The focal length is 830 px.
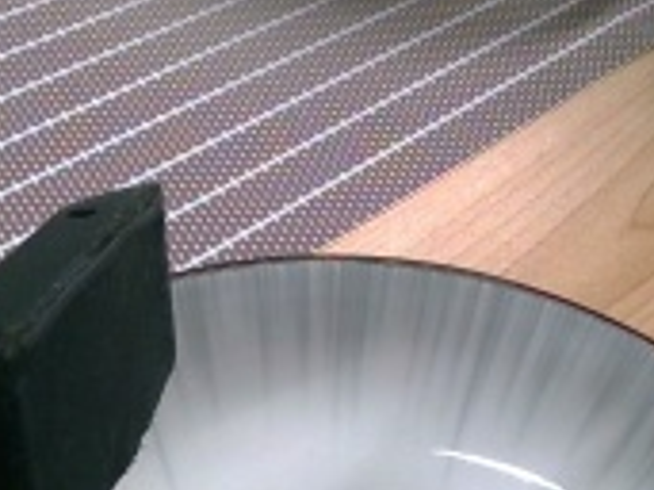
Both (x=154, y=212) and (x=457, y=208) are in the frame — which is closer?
(x=154, y=212)

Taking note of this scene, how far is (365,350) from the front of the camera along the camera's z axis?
13.8 centimetres

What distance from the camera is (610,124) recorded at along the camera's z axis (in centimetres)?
20.7

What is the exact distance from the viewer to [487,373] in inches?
5.37

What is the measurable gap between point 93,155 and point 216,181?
1.12 inches

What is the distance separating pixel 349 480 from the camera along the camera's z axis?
0.14 metres

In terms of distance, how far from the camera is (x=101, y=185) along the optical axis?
0.612 ft

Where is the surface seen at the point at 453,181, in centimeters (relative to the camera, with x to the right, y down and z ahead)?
(3.0, -1.5, 19.3)

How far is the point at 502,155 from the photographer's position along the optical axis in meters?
0.20

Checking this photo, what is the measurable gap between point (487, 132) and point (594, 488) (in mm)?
96

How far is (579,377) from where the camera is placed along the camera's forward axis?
132 mm

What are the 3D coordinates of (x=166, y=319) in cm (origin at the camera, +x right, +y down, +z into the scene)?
(-1.8, 0.8, 9.8)

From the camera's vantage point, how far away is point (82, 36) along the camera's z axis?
0.690 feet

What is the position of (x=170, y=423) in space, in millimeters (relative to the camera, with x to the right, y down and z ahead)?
(-25, 28, 137)

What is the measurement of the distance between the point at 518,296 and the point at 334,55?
10.3 centimetres

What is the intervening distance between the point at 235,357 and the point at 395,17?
12.2cm

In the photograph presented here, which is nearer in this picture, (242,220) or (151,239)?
(151,239)

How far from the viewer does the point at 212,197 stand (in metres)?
0.19

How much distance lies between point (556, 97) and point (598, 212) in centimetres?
3.7

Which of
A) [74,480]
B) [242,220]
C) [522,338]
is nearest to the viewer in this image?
[74,480]

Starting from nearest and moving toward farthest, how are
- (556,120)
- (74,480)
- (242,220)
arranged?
(74,480) < (242,220) < (556,120)

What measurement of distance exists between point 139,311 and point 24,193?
10.5cm
